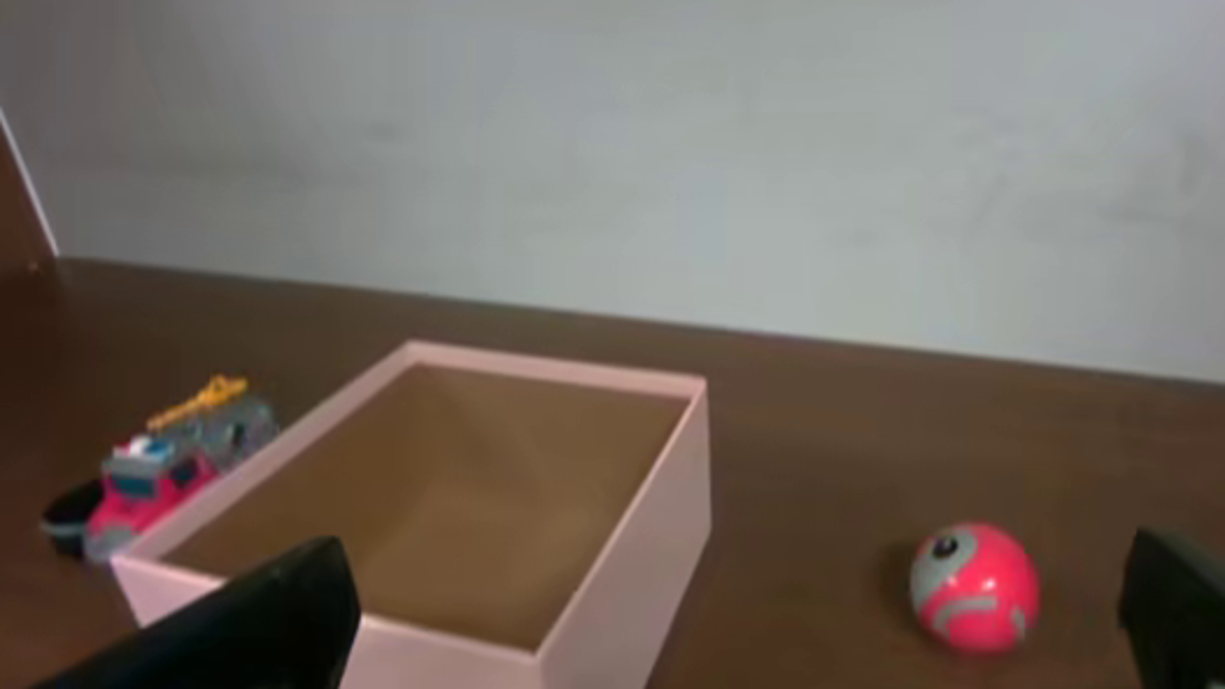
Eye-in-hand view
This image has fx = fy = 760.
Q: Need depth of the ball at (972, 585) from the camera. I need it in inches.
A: 13.4
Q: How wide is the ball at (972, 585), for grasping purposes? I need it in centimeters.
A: 5.6
